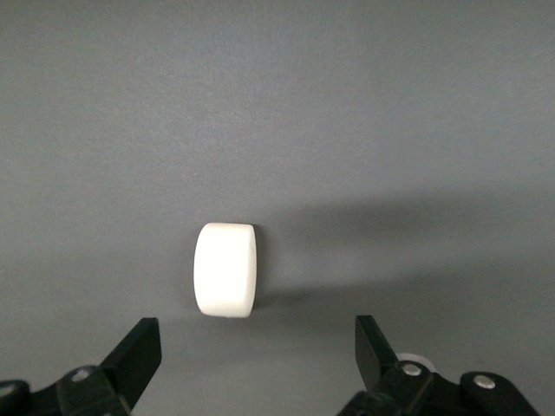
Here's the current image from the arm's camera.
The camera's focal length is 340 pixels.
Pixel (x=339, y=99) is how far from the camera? Roughly 221 mm.
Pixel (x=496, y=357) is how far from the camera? Roughly 237 mm.
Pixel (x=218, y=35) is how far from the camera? Roughly 220 mm.
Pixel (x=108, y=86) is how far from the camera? Roughly 228 mm.
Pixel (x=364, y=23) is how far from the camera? Roughly 215 mm.
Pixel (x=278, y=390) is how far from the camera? Roughly 248 mm.
